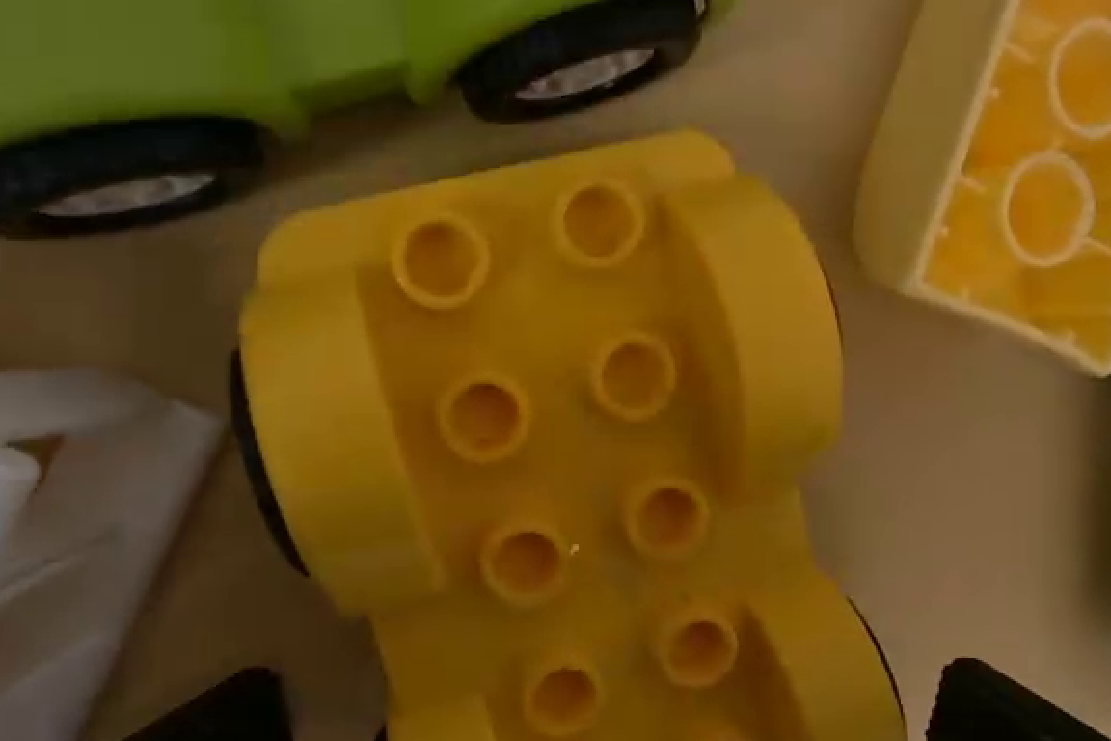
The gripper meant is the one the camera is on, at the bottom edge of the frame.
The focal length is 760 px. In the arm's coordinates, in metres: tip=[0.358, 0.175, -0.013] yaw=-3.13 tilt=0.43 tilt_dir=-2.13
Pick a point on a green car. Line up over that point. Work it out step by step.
Green car: pixel (323, 41)
Spot straight below the gripper: (612, 707)
Gap right in the image ≈ -0.030 m
Gap up in the image ≈ 0.073 m
Image right, in the arm's axes = (cos(yaw), sin(yaw)) = (cos(-3.13), sin(-3.13)) = (-1.000, -0.012)
Image up, in the arm's axes = (-sin(yaw), cos(yaw)) = (0.012, -1.000)
Move = gap right × image right + gap up × image up = -0.030 × (-1.000, -0.012) + 0.073 × (0.012, -1.000) = (0.031, -0.073) m
New position = tip + move = (0.358, 0.175) + (0.031, -0.073) = (0.389, 0.102) m
Length of the move = √(0.031² + (-0.073)²) = 0.079 m
Lined up already (within 0.02 m)? 0.079 ≥ 0.02, so no
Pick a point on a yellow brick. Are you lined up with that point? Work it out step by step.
Yellow brick: pixel (1056, 157)
Spot straight below the gripper: (612, 707)
Gap right in the image ≈ 0.055 m
Gap up in the image ≈ 0.068 m
Image right, in the arm's axes = (cos(yaw), sin(yaw)) = (cos(-3.13), sin(-3.13)) = (-1.000, -0.012)
Image up, in the arm's axes = (-sin(yaw), cos(yaw)) = (0.012, -1.000)
Move = gap right × image right + gap up × image up = 0.055 × (-1.000, -0.012) + 0.068 × (0.012, -1.000) = (-0.054, -0.069) m
New position = tip + move = (0.358, 0.175) + (-0.054, -0.069) = (0.304, 0.106) m
Length of the move = √((-0.054)² + (-0.069)²) = 0.088 m
Lined up (within 0.02 m)? 0.088 ≥ 0.02, so no
